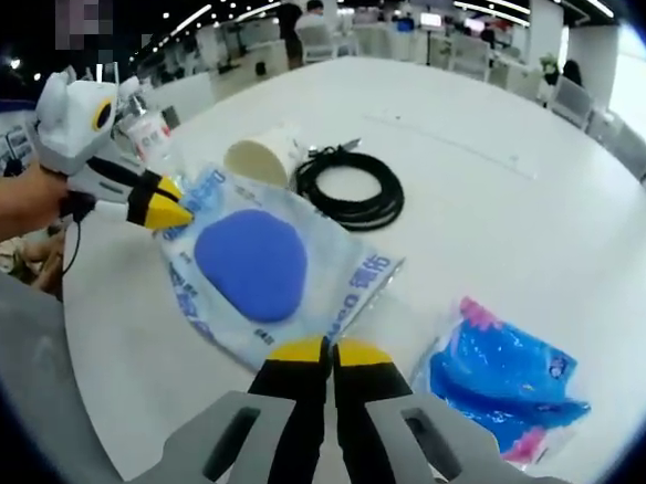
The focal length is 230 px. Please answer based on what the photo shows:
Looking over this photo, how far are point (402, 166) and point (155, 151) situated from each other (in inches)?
12.44

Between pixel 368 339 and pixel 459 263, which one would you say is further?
pixel 459 263

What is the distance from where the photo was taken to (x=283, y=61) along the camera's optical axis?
3213 millimetres

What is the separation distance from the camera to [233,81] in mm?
3665

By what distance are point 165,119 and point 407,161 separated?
1.98 metres

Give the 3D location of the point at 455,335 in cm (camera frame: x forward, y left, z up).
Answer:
(10.7, -7.2, -5.2)

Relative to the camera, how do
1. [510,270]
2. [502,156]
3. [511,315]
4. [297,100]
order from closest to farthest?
[511,315], [510,270], [502,156], [297,100]

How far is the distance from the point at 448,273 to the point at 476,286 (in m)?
0.03

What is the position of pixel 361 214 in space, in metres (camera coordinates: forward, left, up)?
(0.202, -0.033, 0.024)

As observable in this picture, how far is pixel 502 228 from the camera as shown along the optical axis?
0.592 feet

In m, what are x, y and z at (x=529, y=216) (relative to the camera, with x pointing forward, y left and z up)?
(0.183, -0.227, 0.027)

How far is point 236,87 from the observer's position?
10.983 ft

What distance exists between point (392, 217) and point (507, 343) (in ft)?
0.46

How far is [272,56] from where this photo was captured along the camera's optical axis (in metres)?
3.31

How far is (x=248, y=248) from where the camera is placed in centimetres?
17.4

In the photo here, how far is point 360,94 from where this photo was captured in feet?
1.38

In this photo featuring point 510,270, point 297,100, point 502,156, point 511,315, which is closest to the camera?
point 511,315

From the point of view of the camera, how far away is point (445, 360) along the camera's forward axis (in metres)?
0.10

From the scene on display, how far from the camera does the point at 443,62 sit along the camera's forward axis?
2.12 m

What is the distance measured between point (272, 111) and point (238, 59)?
206.56 inches

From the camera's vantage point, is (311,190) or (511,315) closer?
(511,315)

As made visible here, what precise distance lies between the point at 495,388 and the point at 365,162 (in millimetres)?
239
